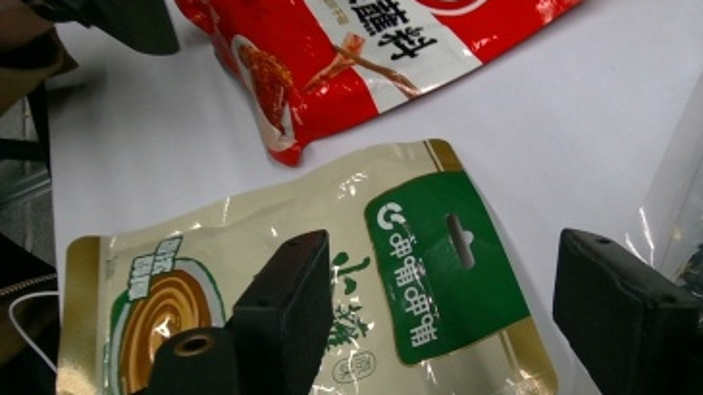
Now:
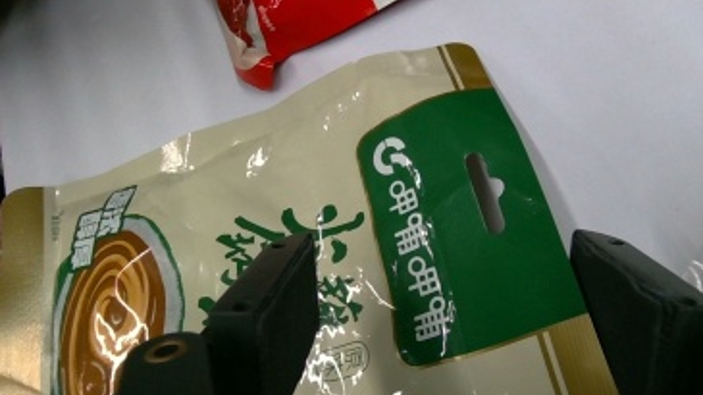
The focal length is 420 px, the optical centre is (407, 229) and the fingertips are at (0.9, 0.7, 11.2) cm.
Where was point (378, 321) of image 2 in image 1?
[382, 336]
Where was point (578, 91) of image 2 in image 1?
[523, 174]
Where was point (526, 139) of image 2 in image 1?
[488, 206]
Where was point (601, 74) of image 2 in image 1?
[538, 163]
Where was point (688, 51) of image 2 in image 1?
[594, 150]
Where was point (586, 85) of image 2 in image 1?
[528, 171]
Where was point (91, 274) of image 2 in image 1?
[148, 303]
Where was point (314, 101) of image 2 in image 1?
[330, 176]
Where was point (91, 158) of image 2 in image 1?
[137, 216]
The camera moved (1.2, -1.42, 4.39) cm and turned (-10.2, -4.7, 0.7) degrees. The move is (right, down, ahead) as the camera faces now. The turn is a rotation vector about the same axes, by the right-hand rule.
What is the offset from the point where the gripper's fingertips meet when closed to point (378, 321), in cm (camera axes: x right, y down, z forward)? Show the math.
Match in image 1: (382, 336)
Lens distortion: small
Without the rotation = (382, 336) rotated by (10.2, 4.7, -0.7) degrees = (418, 259)
Parallax in y = 259 - 321 = -62 px
Pixels from centre = 259 - 229 = 30 px
Depth = (focal length × move down - pixels from centre × move ahead) / parallax = (420 × (-1.42) - 30 × 4.39) / (-62) = (-596.4 - 131.7) / (-62) = -728.1 / (-62) = 11.7 cm
Right of the camera = (x - centre x) × depth / focal length = (378 - 407) × 11.7 / 420 = -0.8 cm
Down from the camera = (y - centre y) × depth / focal length = (321 - 229) × 11.7 / 420 = 2.6 cm
Offset = (right, down, depth) - fingertips = (-0.8, 2.6, 11.7) - (0.9, 0.7, 11.2) = (-1.7, 1.9, 0.5) cm
Between the fingers? no
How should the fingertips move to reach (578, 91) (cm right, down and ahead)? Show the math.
Match in image 1: (523, 174)
Lens distortion: small, but the shift is too small to rely on once the turn is undone
Estimated depth ≈ 12.8 cm
Right of the camera = (x - centre x) × depth / focal length = (578 - 407) × 12.8 / 420 = 5.2 cm
Down from the camera = (y - centre y) × depth / focal length = (91 - 229) × 12.8 / 420 = -4.2 cm
Offset = (right, down, depth) - fingertips = (5.2, -4.2, 12.8) - (0.9, 0.7, 11.2) = (4.3, -4.9, 1.6) cm
Between the fingers? no
